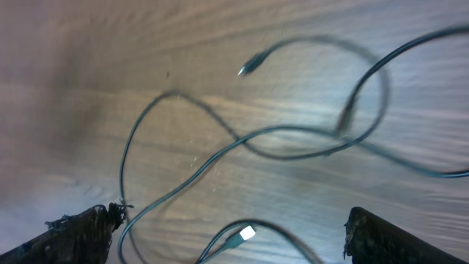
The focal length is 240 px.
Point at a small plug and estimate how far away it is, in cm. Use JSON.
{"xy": [256, 61], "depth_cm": 28.3}
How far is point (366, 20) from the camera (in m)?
0.236
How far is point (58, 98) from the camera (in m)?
0.441
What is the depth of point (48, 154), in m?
0.458
